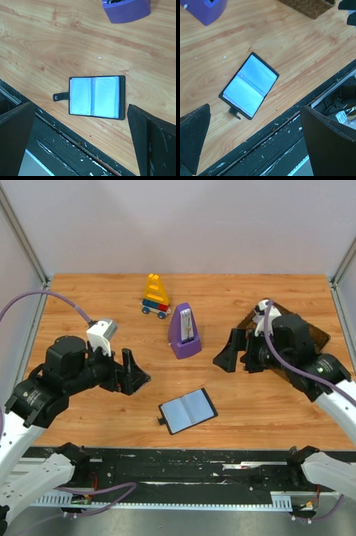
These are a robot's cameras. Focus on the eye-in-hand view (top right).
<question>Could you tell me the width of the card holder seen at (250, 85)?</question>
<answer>4.0 inches</answer>
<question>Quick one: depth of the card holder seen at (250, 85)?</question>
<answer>16.5 inches</answer>
